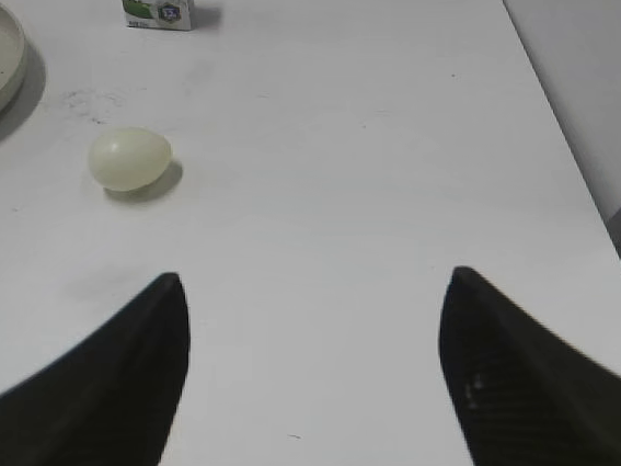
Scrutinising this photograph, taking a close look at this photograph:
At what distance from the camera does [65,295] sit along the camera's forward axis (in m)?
0.376

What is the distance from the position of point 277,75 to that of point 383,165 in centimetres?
14.8

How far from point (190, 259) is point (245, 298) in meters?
0.053

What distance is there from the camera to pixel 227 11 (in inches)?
22.24

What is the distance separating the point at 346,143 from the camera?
45.2cm

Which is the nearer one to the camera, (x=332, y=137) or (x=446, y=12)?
(x=332, y=137)

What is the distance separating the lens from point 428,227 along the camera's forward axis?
15.80 inches

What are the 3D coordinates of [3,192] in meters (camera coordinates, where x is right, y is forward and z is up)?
(-0.239, 0.428, 0.032)

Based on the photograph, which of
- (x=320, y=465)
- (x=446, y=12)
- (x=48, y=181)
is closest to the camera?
(x=320, y=465)

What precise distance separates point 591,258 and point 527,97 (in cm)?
17.8

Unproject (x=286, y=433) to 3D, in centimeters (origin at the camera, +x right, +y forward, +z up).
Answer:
(-1.4, 32.3, -11.7)

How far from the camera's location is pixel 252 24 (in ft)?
1.808

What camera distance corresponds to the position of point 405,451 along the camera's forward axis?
0.315 m

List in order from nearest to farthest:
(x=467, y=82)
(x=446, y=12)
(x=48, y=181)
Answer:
(x=48, y=181) → (x=467, y=82) → (x=446, y=12)

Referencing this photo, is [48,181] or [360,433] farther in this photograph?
[48,181]

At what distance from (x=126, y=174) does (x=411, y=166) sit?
22.1 cm

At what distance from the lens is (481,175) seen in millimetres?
430

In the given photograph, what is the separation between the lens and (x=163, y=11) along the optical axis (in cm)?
52.7

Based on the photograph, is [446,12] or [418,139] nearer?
[418,139]

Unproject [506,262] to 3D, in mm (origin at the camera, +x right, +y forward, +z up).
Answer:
(140, 383, -21)

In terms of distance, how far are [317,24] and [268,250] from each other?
0.921 feet

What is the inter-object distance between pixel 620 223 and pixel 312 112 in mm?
267

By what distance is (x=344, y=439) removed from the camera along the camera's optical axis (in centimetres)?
32.0
